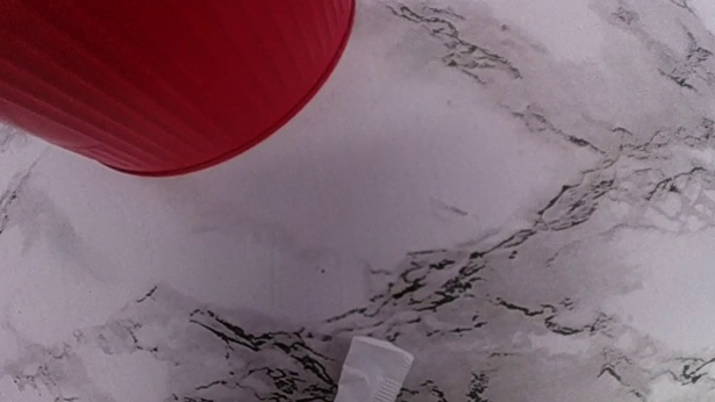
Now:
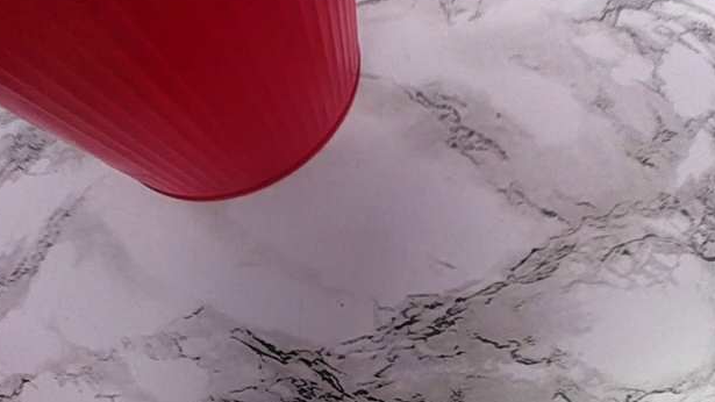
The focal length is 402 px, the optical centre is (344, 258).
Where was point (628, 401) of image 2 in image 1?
[685, 373]
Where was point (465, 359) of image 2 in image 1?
[487, 332]
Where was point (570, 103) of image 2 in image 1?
[588, 15]
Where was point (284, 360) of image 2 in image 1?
[255, 346]
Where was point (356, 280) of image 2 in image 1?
[339, 238]
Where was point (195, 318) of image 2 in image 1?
[149, 301]
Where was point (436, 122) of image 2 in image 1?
[428, 38]
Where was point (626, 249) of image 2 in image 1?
[672, 185]
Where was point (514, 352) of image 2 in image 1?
[549, 320]
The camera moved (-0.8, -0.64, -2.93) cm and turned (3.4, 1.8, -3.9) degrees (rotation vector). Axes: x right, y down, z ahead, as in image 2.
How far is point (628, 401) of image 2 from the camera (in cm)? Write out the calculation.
Same point in image 1: (685, 373)
Lens distortion: too large to triangulate
Depth by eye ~ 11.8 cm
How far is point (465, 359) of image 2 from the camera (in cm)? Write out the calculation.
Same point in image 1: (487, 332)
Lens distortion: too large to triangulate
Depth by eye ~ 12.4 cm
